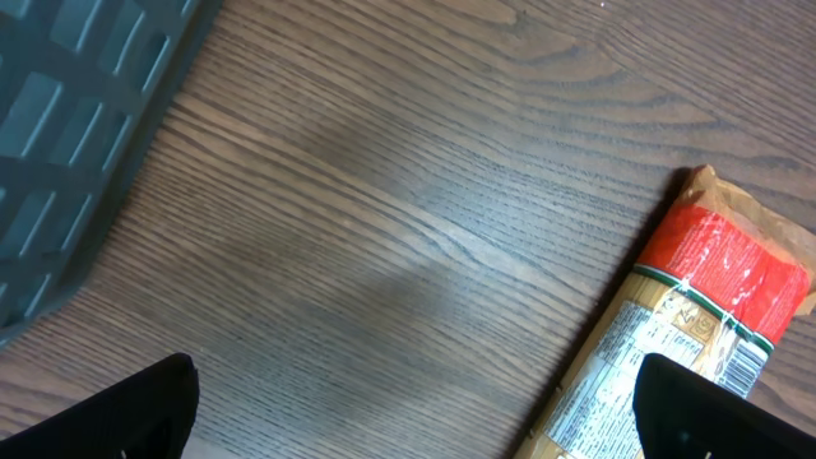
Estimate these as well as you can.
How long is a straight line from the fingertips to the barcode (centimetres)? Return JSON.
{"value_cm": 20.8}
